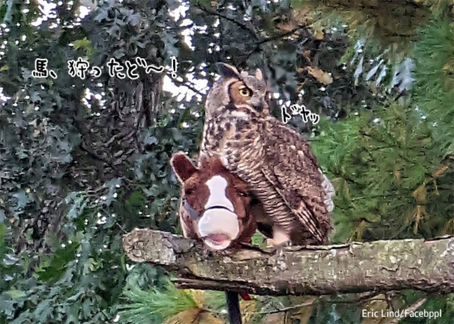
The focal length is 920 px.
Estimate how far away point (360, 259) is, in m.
2.189
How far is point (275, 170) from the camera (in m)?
2.147
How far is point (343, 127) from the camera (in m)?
2.369
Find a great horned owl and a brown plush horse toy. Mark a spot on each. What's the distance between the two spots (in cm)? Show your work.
Great horned owl: pixel (267, 157), depth ~ 215.0 cm
Brown plush horse toy: pixel (215, 204), depth ~ 213.7 cm
Gap across the image ~ 16.4 cm
Depth gap = 215.0 - 213.7 = 1.3 cm
Total distance = sqrt(gap across the image**2 + depth gap**2) = sqrt(16.4**2 + 1.3**2) = 16.5 cm
